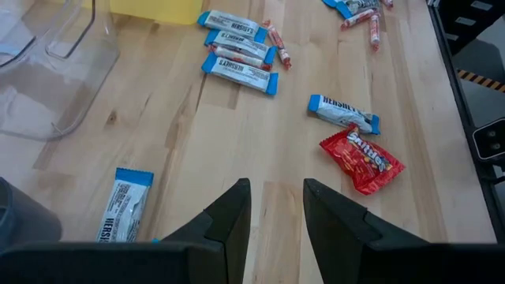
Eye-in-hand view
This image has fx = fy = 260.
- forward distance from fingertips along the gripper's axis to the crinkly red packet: 16.4 centimeters.
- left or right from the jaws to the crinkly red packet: Right.
